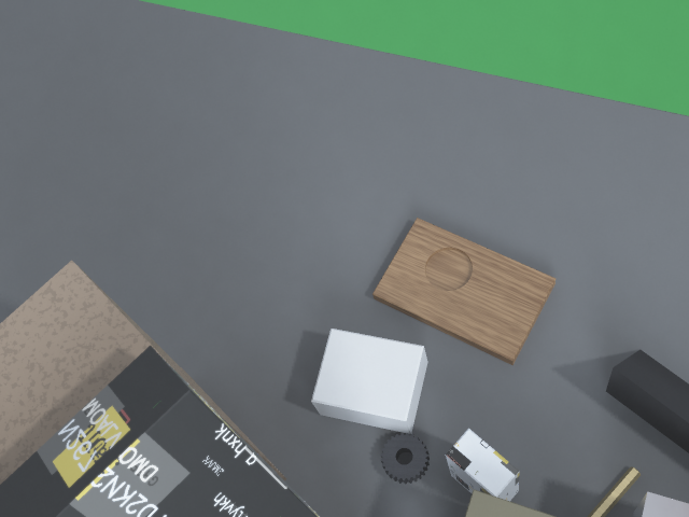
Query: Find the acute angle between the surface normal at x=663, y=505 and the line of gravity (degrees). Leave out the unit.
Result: 0
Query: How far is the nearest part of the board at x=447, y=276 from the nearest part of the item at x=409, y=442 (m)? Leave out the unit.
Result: 0.07
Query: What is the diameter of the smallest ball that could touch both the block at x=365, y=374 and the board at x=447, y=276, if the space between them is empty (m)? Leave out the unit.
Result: 0.02
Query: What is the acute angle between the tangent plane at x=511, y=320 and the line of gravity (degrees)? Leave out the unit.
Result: 90
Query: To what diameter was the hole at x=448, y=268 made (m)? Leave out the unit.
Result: 0.03
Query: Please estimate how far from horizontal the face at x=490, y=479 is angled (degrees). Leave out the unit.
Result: 0
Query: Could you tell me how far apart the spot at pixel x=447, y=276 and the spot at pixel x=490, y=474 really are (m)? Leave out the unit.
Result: 0.14
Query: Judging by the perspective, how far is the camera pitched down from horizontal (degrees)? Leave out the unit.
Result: 64
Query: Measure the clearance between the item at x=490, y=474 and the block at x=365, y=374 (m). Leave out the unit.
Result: 0.03
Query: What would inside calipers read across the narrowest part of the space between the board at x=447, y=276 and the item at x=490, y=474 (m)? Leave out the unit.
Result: 0.06
